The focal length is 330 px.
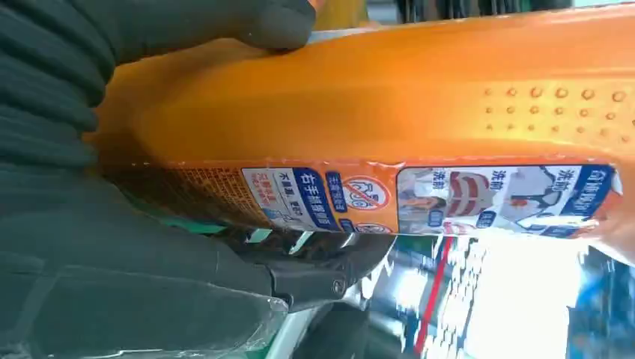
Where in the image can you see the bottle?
(390, 105)

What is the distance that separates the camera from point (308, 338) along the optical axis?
811 mm

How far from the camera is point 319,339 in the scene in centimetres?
80.2

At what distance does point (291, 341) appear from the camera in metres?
0.768
